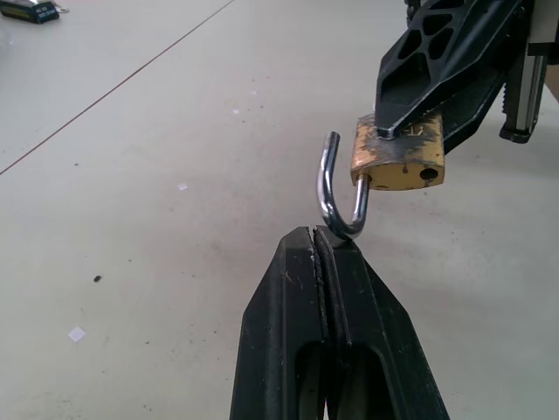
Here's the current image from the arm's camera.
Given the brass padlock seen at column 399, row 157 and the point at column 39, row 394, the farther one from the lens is the point at column 39, row 394.
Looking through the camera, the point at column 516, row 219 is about 208 mm away.
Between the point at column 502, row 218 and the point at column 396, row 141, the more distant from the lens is the point at column 502, row 218.
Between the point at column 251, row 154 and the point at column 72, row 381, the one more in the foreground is the point at column 72, row 381.
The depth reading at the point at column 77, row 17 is 364 mm.
